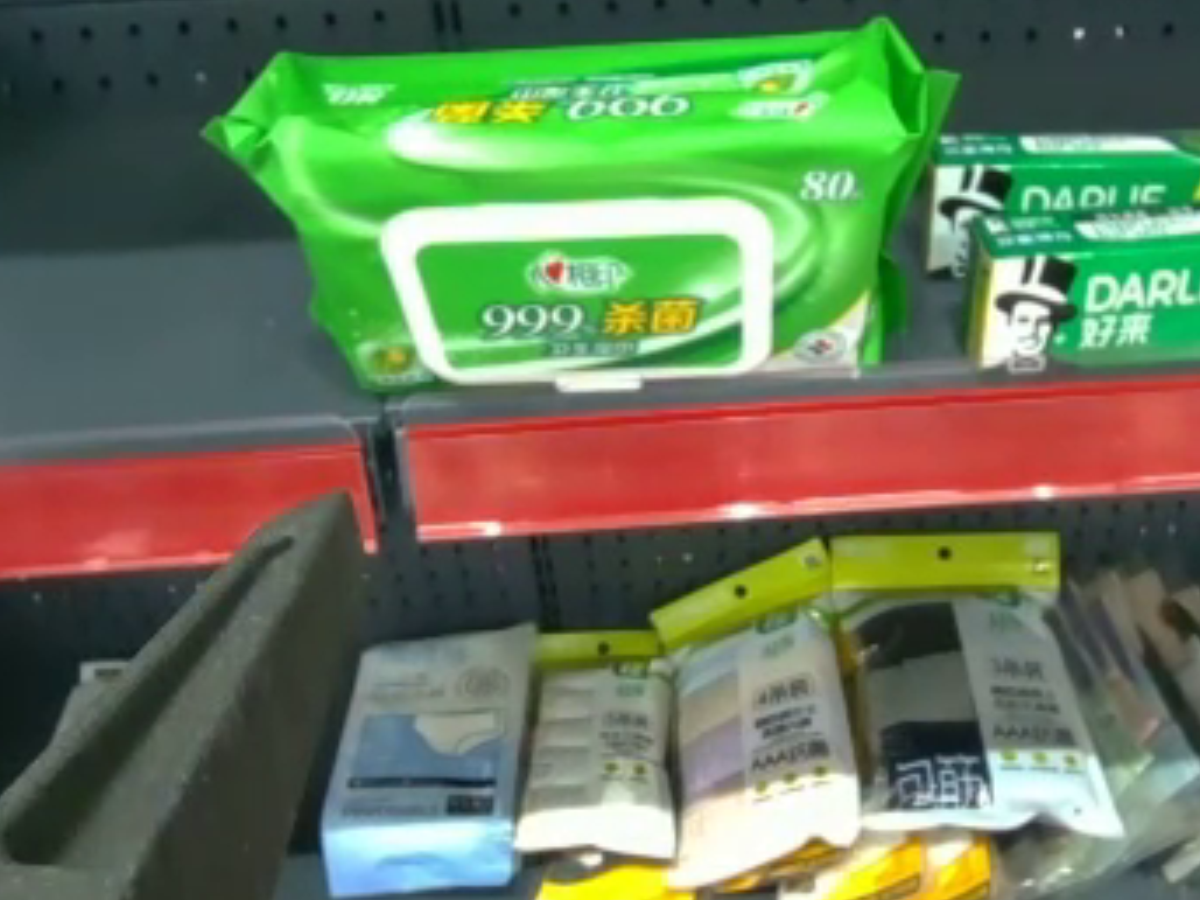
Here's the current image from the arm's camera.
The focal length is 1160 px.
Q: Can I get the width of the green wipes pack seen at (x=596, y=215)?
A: Width-wise, the green wipes pack seen at (x=596, y=215) comes in at 10.2 centimeters.
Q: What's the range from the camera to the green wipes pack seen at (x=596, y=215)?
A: From the lens, the green wipes pack seen at (x=596, y=215) is about 33.1 centimeters away.
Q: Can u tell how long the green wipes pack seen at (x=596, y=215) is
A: The estimated length of the green wipes pack seen at (x=596, y=215) is 17.8 centimeters.
